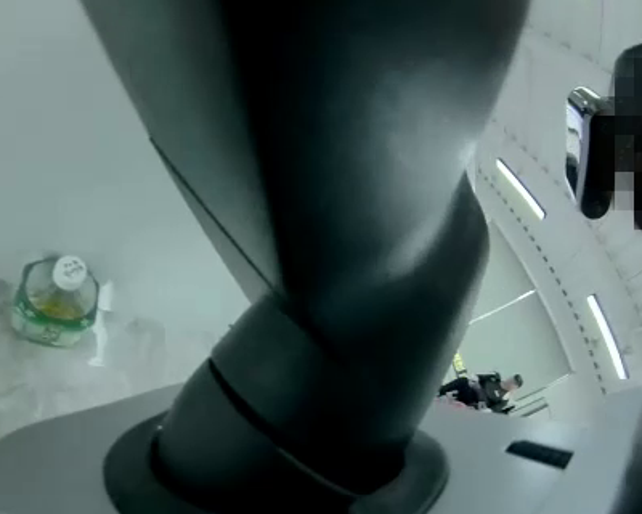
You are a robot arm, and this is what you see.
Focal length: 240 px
quick check: the spot at pixel (121, 320) or the green bottle at (55, 302) closer to cam? Answer: the green bottle at (55, 302)
What's the as-the-crow-flies distance from the spot at pixel (212, 322) to the green bottle at (55, 302), in cm? Answer: approximately 31.6 cm
Who's closer to the camera, the spot at pixel (148, 384) or the spot at pixel (161, 320)? Answer: the spot at pixel (148, 384)
What is the direct line distance between the spot at pixel (148, 384) and the spot at pixel (121, 320), in cm? Answer: approximately 12.5 cm
What distance is there between the spot at pixel (472, 368) and the spot at pixel (193, 320), in cm? Answer: approximately 547.7 cm
Depth estimate for the spot at pixel (193, 320), please. (Unit: cm) Answer: approximately 42.6 cm
